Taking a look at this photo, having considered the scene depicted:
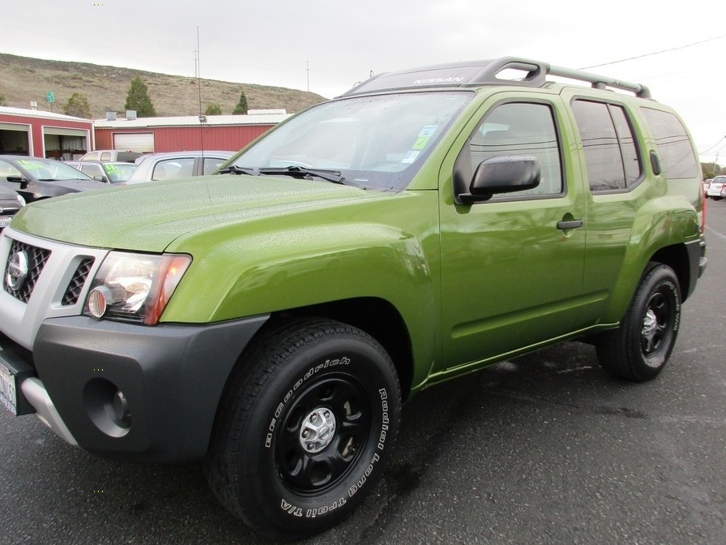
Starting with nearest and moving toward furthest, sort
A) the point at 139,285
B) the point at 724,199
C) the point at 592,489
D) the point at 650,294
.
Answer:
the point at 139,285
the point at 592,489
the point at 650,294
the point at 724,199

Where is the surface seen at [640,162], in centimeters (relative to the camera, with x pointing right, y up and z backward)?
(170, 67, -359)

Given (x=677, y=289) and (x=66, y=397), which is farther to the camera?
(x=677, y=289)

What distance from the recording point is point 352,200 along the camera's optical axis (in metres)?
2.24

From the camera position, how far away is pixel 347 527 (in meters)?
2.22

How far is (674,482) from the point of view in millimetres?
2599

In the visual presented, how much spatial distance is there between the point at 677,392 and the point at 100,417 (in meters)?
3.39

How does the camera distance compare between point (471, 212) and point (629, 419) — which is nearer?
point (471, 212)

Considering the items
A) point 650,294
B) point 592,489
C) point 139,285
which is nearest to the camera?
point 139,285

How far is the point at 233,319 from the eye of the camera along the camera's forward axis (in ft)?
5.87

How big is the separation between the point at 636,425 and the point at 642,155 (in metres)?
1.63

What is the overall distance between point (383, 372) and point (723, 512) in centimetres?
152

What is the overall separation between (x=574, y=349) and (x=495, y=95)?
2571 millimetres

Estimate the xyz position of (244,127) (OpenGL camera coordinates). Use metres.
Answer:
(-6.85, 8.34, -33.20)

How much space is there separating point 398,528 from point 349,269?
101 centimetres

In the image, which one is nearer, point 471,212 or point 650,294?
point 471,212

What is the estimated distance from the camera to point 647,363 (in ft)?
12.3

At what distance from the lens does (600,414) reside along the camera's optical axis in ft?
10.9

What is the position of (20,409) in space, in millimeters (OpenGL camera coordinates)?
(-1218, -485, -2021)

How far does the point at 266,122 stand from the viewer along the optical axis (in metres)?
33.5

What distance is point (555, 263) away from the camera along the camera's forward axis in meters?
2.91

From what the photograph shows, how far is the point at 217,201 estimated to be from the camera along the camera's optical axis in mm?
2255

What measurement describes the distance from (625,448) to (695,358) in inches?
73.5
